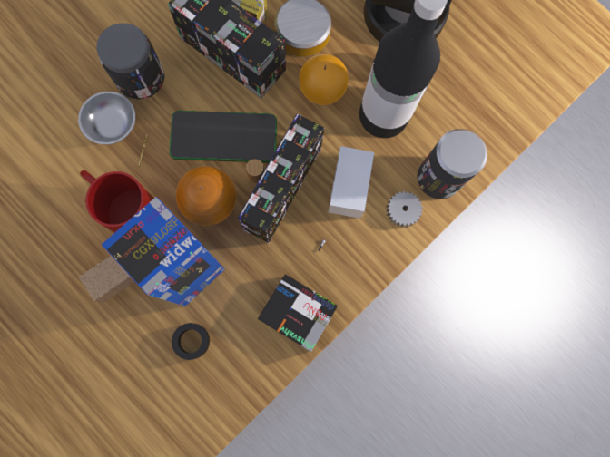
Depth reading at the can @ (x=452, y=163)? 71.5 cm
Camera distance of the box @ (x=281, y=179)? 74.3 cm
How far back from the lens is the spot at pixel (x=563, y=433)? 138.4 cm
